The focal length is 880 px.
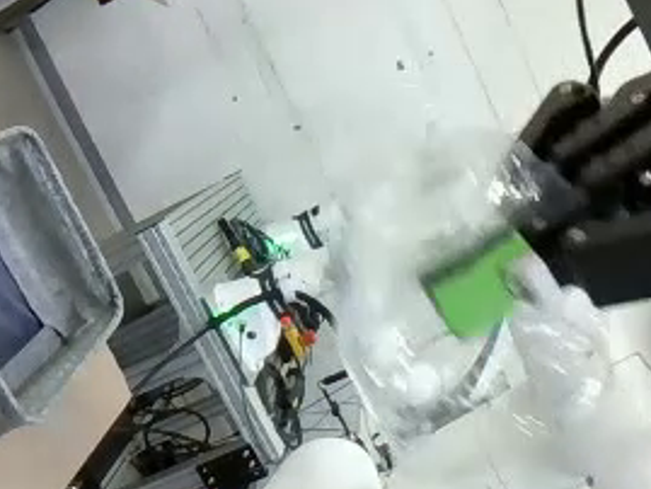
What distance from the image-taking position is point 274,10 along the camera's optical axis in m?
3.449

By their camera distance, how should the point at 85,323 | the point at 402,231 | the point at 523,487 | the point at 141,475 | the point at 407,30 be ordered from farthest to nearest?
the point at 407,30, the point at 141,475, the point at 85,323, the point at 523,487, the point at 402,231

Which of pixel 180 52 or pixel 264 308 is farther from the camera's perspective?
pixel 180 52

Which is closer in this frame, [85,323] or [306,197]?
[85,323]

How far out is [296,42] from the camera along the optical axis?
346.6 cm

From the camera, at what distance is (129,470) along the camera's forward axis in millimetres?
2281

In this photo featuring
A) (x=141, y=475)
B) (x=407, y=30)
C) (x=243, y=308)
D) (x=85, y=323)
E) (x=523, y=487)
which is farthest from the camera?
(x=407, y=30)

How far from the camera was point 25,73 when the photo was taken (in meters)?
3.519

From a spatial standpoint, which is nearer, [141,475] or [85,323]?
[85,323]

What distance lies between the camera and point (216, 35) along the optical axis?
3472 mm

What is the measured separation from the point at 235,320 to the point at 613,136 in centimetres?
171.8

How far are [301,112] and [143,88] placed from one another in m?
0.654

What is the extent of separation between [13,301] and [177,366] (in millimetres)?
1166

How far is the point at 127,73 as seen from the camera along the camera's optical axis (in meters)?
3.518

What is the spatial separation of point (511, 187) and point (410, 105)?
3.268 m

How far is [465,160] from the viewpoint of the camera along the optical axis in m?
0.293

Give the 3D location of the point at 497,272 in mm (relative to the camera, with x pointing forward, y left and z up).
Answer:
(289, -57, -9)

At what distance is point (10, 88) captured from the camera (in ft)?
11.017

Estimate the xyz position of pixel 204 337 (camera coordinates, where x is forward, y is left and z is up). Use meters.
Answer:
(1.880, 0.262, -0.200)

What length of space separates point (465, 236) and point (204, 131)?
3.337 m

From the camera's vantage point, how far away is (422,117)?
3502 mm

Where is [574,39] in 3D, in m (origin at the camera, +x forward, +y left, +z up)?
(3.422, -1.010, 0.846)

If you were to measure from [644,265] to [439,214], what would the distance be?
0.069 meters
